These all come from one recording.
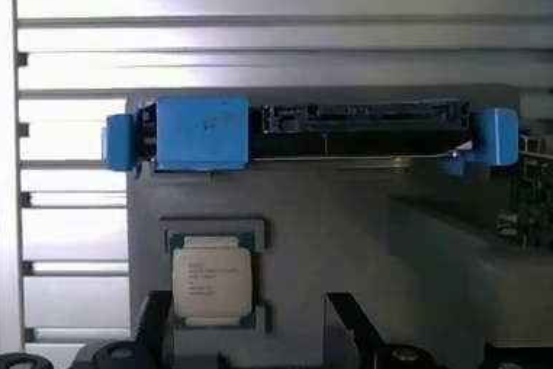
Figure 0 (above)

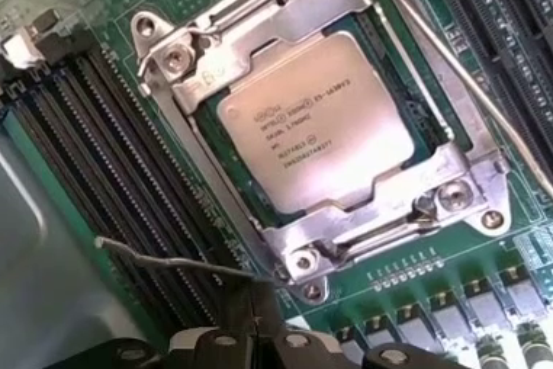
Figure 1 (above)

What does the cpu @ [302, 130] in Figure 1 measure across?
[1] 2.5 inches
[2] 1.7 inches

[2] 1.7 inches

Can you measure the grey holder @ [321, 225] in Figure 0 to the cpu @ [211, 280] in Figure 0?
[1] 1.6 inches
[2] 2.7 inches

[2] 2.7 inches

